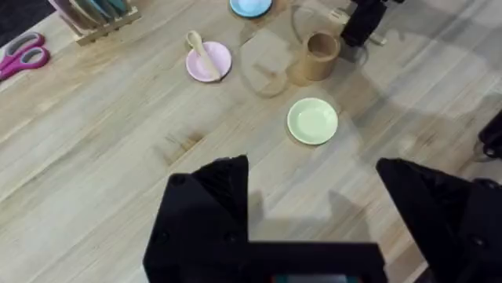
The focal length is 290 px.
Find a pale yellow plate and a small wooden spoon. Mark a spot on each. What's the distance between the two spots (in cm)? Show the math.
Pale yellow plate: pixel (313, 122), depth ≈ 46.0 cm
Small wooden spoon: pixel (201, 53), depth ≈ 50.3 cm
Offset in the image plane ≈ 22.4 cm
Depth offset = 50.3 − 46.0 = 4.3 cm
Straight-line distance = √(offset in the image plane² + depth offset²) = √(22.4² + 4.3²) = 22.8 cm
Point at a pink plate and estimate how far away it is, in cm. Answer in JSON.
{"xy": [219, 64], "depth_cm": 49.9}
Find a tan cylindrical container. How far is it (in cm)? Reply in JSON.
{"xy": [320, 54], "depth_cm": 47.8}
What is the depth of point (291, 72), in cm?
49.3
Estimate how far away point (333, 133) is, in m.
0.445
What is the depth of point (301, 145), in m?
0.454
